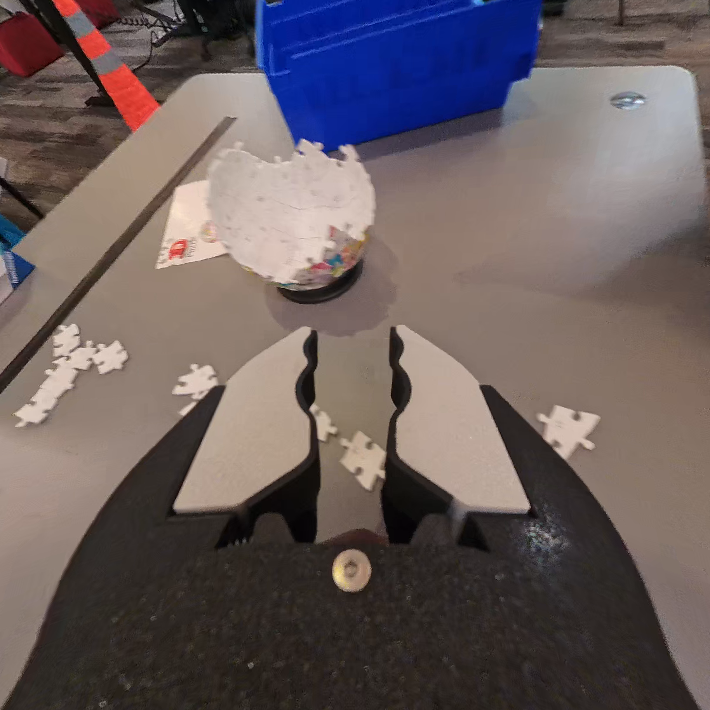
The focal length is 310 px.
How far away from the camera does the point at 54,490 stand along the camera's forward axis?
25.4 centimetres

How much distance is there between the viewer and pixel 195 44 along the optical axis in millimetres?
2491

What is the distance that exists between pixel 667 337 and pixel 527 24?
33.6 centimetres

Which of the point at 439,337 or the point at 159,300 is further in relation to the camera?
the point at 159,300

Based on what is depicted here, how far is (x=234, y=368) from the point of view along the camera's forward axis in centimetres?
27.9

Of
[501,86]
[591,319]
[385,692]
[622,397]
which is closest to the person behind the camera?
[385,692]

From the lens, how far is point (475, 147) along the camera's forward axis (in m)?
0.361

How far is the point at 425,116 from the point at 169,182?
350 millimetres

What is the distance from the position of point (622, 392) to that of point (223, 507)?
0.863 ft

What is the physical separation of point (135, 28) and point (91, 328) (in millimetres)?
4257

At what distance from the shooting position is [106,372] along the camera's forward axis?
0.299 meters

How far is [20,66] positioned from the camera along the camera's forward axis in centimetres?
271.6

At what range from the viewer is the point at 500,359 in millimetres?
242

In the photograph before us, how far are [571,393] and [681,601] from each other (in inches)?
4.69

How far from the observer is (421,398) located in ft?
0.290

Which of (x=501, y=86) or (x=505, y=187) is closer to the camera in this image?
(x=505, y=187)

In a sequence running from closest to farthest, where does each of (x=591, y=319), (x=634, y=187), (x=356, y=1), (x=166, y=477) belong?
(x=166, y=477), (x=591, y=319), (x=634, y=187), (x=356, y=1)

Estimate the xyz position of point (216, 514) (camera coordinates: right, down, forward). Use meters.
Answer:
(-0.027, 0.031, 0.061)

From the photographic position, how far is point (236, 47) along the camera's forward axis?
2318mm

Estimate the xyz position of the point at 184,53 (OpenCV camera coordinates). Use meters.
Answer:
(-1.329, -2.353, 2.439)

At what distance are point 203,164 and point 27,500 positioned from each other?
0.429 m

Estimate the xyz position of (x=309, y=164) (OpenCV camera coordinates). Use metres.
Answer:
(-0.041, -0.174, 0.286)

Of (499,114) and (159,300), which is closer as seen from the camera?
(159,300)
